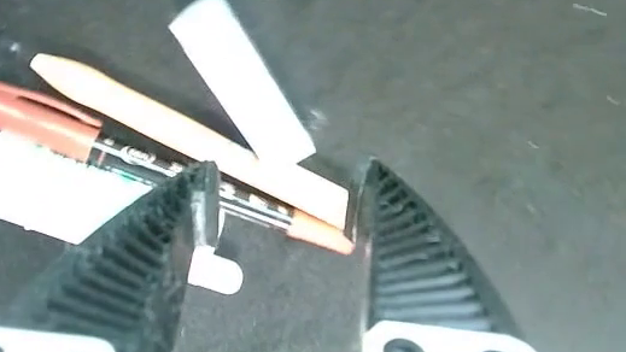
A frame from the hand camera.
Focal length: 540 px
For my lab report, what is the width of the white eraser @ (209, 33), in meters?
I'd estimate 0.020 meters.
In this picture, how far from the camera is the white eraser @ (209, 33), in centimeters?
Maybe 18.3 centimeters.
